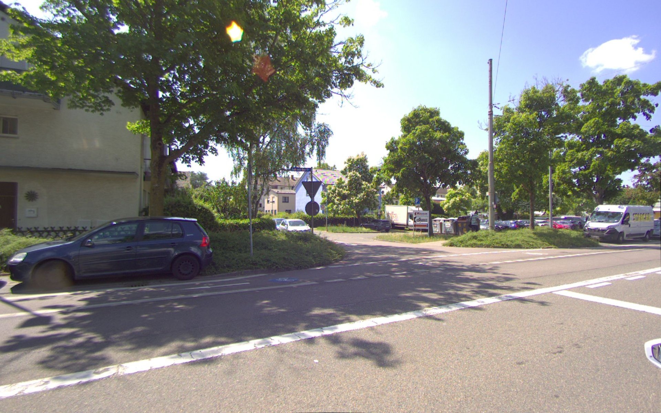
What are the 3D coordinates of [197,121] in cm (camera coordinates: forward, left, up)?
(1002, 402, 248)

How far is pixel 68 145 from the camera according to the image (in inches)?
595

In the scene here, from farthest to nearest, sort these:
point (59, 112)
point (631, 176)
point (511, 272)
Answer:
point (631, 176) > point (59, 112) > point (511, 272)

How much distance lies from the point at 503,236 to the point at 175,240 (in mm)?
16957

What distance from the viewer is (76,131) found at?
15.2 m

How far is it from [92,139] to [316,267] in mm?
12696

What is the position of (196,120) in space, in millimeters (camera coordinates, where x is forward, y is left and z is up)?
(9971, 4007, 2504)

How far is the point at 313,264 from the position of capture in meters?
10.9

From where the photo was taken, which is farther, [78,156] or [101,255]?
[78,156]

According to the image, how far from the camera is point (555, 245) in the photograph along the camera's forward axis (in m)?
17.6

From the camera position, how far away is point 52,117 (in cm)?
1490

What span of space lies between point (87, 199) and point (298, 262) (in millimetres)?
11406

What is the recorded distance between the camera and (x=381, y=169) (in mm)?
26987

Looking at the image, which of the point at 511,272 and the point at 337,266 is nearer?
the point at 511,272

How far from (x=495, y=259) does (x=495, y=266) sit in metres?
1.89

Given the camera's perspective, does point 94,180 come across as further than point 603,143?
No

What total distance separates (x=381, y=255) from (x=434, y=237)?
10.9 metres

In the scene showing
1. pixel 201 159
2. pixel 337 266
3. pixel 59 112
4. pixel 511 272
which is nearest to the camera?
pixel 511 272

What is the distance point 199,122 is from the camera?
9.93 metres

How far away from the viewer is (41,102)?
14.4 metres

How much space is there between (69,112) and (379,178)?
1814 cm

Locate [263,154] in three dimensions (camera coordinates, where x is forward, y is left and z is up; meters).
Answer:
(17.12, 3.49, 2.66)

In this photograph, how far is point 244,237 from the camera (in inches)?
463
